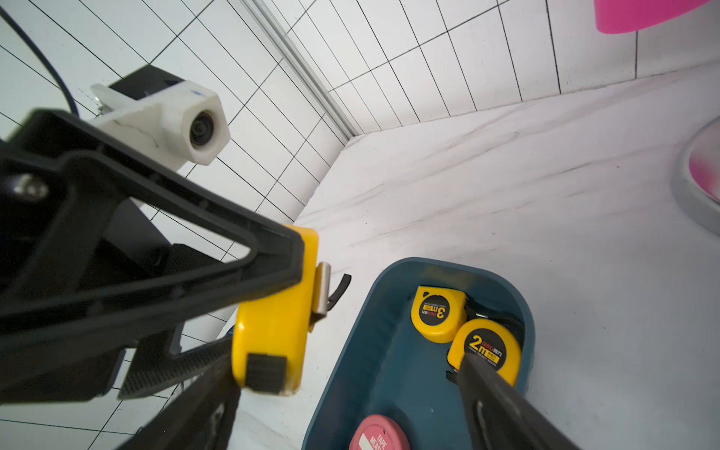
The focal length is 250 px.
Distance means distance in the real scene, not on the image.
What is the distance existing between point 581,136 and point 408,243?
9.95 inches

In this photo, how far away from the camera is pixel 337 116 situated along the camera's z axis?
781mm

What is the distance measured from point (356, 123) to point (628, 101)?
1.911 feet

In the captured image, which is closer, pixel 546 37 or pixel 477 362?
pixel 477 362

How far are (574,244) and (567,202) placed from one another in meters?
0.052

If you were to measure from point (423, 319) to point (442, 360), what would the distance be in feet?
0.141

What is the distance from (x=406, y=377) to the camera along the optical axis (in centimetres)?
28.6

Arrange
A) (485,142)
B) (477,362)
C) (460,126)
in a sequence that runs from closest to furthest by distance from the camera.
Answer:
1. (477,362)
2. (485,142)
3. (460,126)

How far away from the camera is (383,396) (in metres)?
0.290

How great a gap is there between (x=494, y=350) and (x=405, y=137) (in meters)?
0.471

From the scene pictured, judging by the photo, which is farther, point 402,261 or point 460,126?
point 460,126

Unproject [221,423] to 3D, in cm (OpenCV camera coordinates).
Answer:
(-4.2, 6.1, 8.3)

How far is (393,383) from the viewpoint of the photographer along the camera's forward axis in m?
0.291

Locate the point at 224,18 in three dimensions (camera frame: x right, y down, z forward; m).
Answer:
(-0.294, -0.456, 0.593)

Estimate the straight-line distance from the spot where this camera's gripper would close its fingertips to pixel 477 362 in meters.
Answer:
0.046

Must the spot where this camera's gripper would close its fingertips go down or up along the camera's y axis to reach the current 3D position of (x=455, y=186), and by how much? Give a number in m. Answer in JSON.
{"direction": "up", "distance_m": 0.109}

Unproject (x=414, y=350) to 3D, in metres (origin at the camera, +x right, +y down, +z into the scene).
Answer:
(0.076, 0.138, 0.297)

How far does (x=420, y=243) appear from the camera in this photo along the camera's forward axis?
15.15 inches

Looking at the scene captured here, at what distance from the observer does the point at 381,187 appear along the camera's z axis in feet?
1.759

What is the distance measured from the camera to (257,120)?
0.662 m

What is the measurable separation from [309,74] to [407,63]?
1.004ft

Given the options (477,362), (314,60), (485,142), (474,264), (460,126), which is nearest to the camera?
(477,362)

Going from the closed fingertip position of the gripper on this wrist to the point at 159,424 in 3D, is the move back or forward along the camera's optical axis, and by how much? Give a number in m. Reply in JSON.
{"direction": "back", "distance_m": 0.033}

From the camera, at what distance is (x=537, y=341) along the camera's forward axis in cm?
23.3

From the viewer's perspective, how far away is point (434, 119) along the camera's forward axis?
0.580m

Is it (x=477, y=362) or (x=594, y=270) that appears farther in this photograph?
(x=594, y=270)

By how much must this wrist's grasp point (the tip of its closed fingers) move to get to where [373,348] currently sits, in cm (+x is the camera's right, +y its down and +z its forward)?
(2.8, 8.7, 20.7)
